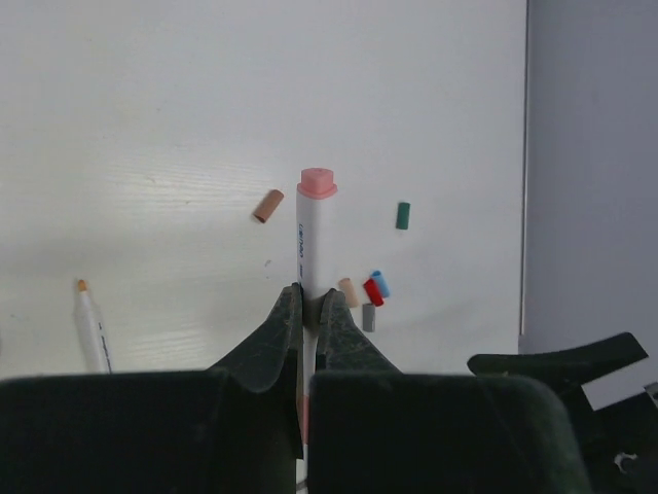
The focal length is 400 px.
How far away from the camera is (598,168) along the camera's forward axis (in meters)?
0.607

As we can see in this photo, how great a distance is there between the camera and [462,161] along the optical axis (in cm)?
53.6

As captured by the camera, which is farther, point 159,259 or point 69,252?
point 159,259

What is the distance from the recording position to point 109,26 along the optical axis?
27.2 centimetres

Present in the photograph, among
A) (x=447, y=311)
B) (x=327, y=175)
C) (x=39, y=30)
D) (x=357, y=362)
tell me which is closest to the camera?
(x=357, y=362)

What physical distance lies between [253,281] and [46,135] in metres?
0.180

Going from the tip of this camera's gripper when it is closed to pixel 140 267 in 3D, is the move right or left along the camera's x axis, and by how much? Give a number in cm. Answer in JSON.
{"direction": "left", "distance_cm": 13.4}

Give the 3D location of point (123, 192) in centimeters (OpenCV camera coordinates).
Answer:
(-14.8, -4.2, 28.3)

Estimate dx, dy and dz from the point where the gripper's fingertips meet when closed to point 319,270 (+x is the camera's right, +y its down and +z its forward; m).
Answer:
(0.002, -0.010, -0.016)

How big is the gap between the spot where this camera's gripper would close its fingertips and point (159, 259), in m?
0.196

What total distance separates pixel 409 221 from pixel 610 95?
0.394 m

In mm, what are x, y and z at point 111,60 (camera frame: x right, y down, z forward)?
(-151, -132, 273)

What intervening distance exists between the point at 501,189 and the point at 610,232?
179 millimetres

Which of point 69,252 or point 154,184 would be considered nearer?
point 69,252

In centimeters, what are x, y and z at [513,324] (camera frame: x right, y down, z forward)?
(29.5, 11.6, 64.9)

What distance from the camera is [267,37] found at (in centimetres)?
34.7

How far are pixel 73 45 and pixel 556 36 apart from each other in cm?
68.8

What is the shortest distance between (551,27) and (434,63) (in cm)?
31.0

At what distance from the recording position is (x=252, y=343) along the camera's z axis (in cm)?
9.3

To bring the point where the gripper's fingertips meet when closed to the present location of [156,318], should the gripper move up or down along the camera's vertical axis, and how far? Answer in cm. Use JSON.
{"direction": "down", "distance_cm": 3.3}

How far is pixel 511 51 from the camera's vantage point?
59.9 cm

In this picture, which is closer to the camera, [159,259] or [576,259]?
[159,259]

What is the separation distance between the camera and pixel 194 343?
32.2cm

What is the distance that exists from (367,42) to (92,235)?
32.3cm

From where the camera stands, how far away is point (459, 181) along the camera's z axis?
53.3 cm

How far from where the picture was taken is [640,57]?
0.562m

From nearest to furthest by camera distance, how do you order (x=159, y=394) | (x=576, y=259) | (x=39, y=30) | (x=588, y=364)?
(x=159, y=394) → (x=39, y=30) → (x=588, y=364) → (x=576, y=259)
